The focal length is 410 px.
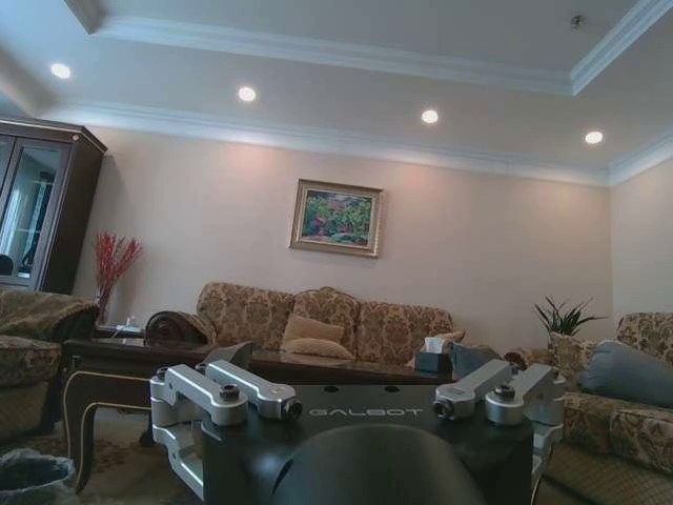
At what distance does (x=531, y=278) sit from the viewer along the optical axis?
12.069ft

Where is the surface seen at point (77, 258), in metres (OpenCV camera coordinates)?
(-2.130, 0.025, 3.424)

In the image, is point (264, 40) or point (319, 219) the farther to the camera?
point (319, 219)

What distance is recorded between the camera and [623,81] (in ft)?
9.040

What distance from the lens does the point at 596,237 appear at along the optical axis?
12.483 feet

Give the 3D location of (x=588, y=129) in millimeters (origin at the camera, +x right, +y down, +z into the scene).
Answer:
(2122, -1036, 3365)

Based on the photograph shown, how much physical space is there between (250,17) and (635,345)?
3078 millimetres

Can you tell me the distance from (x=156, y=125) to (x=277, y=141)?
1.117 metres

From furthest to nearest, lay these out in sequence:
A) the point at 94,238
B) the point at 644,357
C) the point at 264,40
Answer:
the point at 94,238 > the point at 264,40 > the point at 644,357

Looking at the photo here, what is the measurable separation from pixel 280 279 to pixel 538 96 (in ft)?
8.061

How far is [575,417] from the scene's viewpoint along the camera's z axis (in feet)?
5.822

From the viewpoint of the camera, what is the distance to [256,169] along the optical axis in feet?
12.265

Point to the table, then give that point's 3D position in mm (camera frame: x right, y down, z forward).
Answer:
(137,363), at (-640, 357, 1349)

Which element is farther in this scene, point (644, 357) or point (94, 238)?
point (94, 238)

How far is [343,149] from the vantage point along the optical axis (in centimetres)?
381.6

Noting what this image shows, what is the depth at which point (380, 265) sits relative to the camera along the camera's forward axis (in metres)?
3.619

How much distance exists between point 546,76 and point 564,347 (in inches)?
75.87

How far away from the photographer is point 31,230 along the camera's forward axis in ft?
10.343
